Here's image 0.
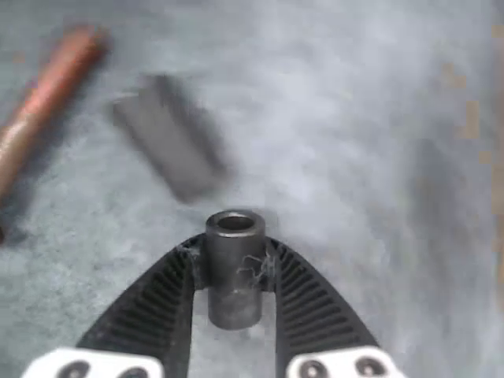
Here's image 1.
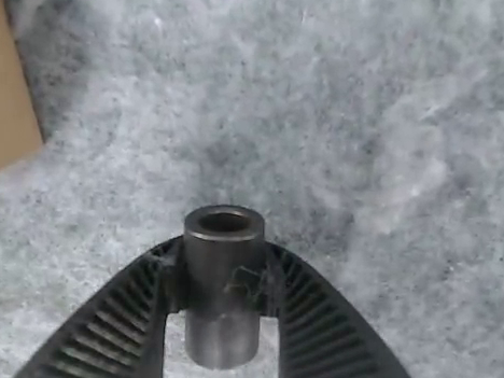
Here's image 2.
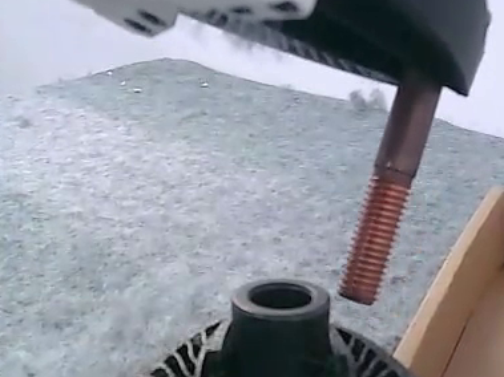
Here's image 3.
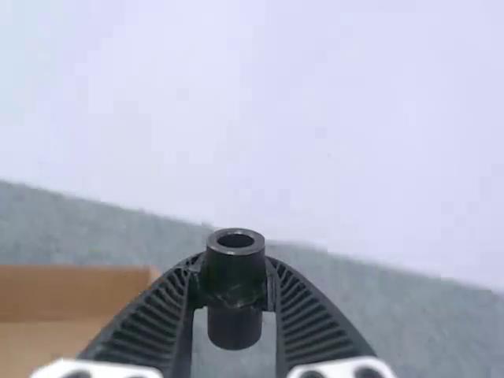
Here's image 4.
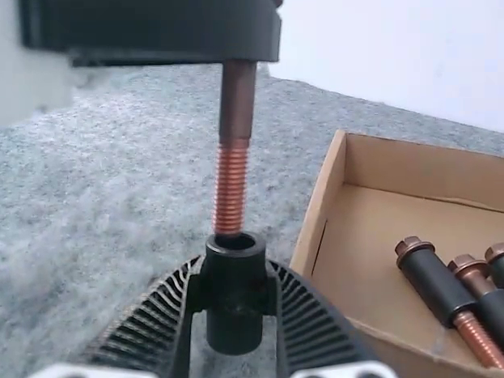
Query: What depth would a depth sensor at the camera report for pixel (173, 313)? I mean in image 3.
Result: 91 millimeters
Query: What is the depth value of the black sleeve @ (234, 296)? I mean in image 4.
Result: 107 millimeters
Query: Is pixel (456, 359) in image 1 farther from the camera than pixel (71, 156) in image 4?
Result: no
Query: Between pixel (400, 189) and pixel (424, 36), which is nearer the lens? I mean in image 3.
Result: pixel (424, 36)
